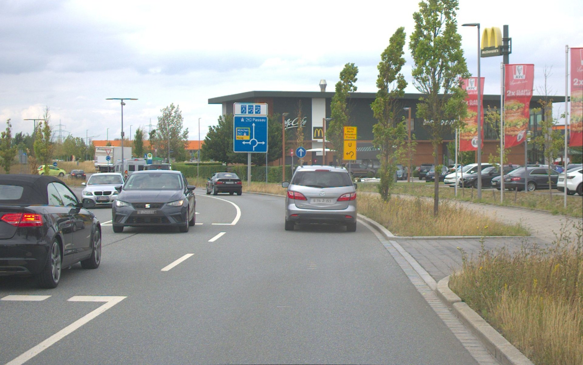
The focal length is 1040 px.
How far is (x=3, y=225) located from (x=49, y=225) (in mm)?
531

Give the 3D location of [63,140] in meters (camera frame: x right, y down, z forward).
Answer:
(-14.35, -2.40, 65.95)

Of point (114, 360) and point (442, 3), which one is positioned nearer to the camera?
point (114, 360)

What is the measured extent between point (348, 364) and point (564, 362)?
6.00 ft

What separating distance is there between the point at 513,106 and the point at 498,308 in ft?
131

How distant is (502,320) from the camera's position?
969cm

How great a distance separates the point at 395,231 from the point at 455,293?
1194cm

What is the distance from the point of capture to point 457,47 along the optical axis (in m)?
26.2

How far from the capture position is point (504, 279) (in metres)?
10.8

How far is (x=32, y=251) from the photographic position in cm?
1220

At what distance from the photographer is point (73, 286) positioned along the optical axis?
13.2 metres

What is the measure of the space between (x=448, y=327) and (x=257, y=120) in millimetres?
65085

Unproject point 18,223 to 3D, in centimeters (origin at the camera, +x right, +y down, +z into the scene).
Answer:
(-320, 52, 1226)

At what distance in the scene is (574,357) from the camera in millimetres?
7296

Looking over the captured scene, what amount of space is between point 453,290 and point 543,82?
3815cm

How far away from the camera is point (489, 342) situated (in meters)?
9.05

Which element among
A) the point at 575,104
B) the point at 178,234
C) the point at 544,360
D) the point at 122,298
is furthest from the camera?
the point at 575,104

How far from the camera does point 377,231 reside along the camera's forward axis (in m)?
26.1

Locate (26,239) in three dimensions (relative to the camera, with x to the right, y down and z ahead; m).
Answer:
(-3.10, 0.71, 12.23)

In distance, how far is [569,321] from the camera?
335 inches

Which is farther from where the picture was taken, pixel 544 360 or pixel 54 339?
pixel 54 339

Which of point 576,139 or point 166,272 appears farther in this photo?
point 576,139

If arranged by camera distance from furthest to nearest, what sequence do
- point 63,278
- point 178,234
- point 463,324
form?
1. point 178,234
2. point 63,278
3. point 463,324
